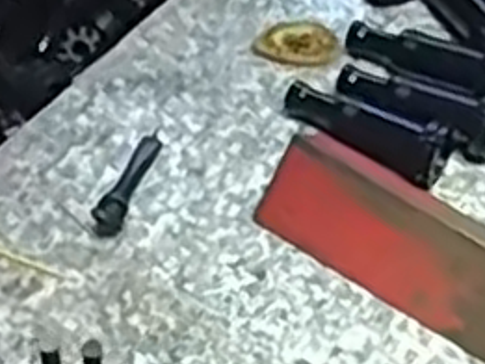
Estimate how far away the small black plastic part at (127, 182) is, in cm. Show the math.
Edge pixels: (149, 134), (98, 237)
Real span ≈ 4.2 cm
Span in the image = √((149 − 98)² + (237 − 134)²) = 115 px
Focal length ≈ 1130 px
Distance = focal length × real span / span in the image = 1130 × 4.2 / 115 = 41.3 cm
